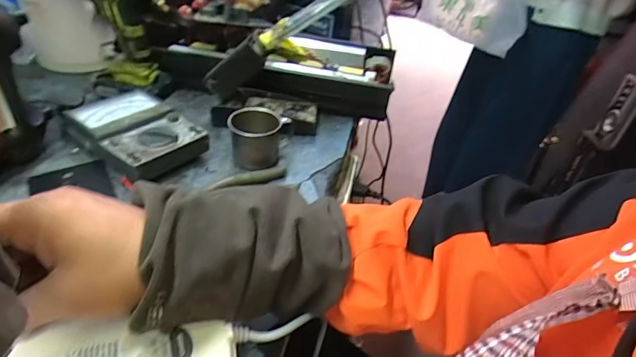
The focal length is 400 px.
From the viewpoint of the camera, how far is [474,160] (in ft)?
4.427

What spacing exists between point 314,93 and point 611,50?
1.388m

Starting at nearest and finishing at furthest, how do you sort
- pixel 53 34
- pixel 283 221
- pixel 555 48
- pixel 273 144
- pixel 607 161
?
pixel 283 221
pixel 273 144
pixel 53 34
pixel 555 48
pixel 607 161

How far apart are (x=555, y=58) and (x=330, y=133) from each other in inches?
35.61

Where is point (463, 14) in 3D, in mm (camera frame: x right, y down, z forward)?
(375, -425, 1032)

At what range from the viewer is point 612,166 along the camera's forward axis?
1403 millimetres

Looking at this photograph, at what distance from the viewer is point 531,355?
0.503ft

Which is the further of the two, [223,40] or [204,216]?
[223,40]

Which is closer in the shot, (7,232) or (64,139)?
(7,232)

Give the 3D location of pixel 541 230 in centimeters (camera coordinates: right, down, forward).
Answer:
(15.8, 3.7, 28.2)

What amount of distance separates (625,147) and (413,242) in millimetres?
1440

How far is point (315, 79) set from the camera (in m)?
0.654

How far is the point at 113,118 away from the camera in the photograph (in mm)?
539

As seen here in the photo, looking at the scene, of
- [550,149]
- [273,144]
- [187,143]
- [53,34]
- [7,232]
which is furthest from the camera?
[550,149]

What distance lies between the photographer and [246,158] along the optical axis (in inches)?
21.97

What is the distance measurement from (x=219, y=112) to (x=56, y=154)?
22.6cm

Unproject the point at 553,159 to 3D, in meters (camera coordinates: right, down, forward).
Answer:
(0.947, -0.077, 1.606)

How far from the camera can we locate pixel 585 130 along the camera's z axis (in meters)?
1.555

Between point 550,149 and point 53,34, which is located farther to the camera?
point 550,149

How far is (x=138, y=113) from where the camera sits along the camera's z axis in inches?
21.84

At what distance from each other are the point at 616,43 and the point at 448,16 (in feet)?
2.785

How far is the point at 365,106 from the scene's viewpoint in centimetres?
65.6

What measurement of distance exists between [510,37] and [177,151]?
90.3cm
